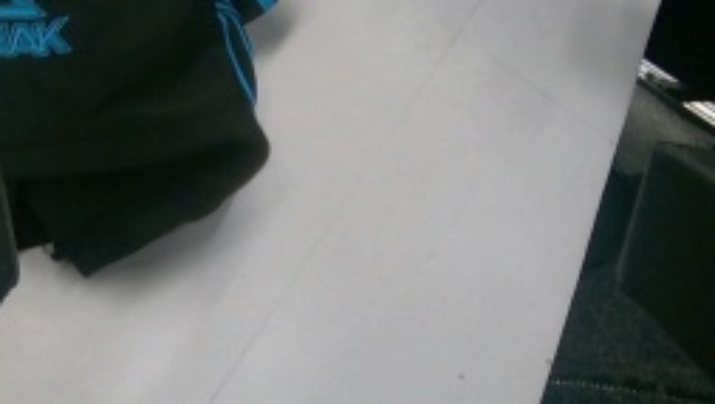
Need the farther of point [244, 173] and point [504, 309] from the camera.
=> Point [504, 309] is further.
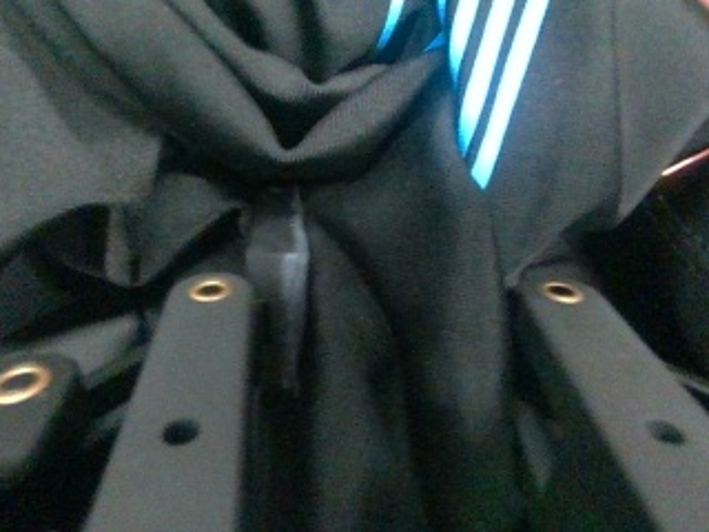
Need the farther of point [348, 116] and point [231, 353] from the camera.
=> Point [348, 116] is further.
